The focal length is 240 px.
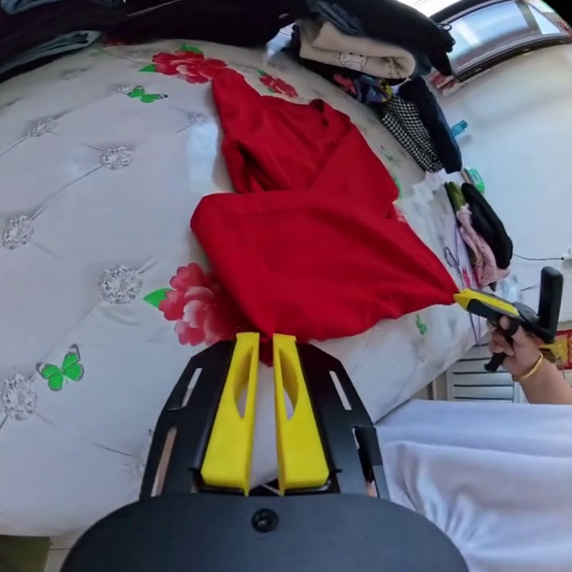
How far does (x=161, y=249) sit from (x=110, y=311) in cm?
7.4

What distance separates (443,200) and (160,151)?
0.942 meters

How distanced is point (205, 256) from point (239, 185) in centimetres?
9.9

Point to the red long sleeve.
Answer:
[302,243]

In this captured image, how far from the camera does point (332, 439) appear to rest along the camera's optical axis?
0.064 metres

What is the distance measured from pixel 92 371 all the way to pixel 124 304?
0.063m

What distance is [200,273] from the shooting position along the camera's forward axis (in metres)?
0.222

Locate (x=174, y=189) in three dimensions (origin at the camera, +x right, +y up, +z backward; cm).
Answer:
(-11.6, 10.8, -23.3)

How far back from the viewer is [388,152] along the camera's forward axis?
1.946ft

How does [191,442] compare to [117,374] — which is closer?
[191,442]

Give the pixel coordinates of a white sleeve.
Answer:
(531,472)

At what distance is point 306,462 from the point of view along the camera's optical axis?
5.7cm

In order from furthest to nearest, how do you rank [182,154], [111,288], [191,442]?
1. [182,154]
2. [111,288]
3. [191,442]

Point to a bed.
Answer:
[29,277]

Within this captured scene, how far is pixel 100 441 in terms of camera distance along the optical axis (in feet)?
0.408

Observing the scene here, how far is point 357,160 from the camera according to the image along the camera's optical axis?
1.391 feet

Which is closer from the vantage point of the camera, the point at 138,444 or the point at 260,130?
the point at 138,444

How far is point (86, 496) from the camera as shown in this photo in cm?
9.7

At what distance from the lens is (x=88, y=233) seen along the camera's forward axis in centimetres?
17.3

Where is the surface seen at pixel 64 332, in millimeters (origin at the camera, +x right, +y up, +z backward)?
(-179, -28, -139)
